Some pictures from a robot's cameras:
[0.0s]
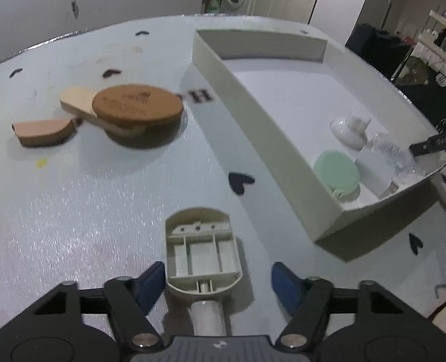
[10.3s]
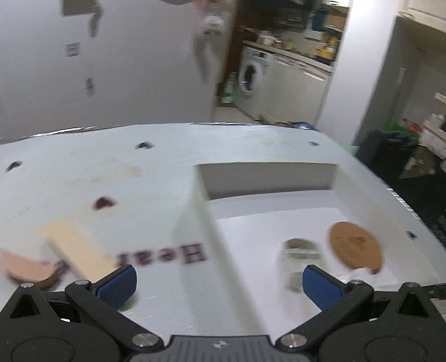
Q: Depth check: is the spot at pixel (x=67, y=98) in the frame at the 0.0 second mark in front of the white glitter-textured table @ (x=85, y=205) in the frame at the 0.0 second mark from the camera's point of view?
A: no
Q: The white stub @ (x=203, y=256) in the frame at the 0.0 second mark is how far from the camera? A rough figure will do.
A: Estimated at 15 centimetres.
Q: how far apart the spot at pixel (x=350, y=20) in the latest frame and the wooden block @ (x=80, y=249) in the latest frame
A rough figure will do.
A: About 213 centimetres apart.
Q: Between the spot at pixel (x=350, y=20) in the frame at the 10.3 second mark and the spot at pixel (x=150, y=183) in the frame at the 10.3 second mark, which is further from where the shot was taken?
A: The farther one is the spot at pixel (x=350, y=20) in the frame at the 10.3 second mark.
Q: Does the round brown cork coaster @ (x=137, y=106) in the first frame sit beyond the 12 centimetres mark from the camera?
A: yes
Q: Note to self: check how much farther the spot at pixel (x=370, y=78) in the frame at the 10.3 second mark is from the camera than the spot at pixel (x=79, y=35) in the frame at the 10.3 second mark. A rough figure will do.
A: It's 64 centimetres deeper.
